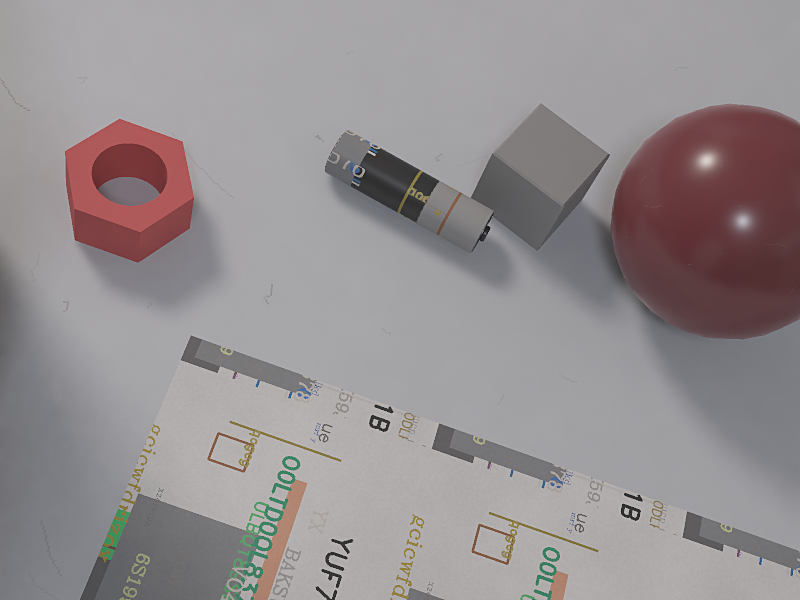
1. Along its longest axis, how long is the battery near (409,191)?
5.1 cm
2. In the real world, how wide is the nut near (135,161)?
3.3 cm
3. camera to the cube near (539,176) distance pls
36.9 cm
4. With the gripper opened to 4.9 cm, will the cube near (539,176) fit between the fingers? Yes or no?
yes
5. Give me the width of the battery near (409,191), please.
1.4 cm
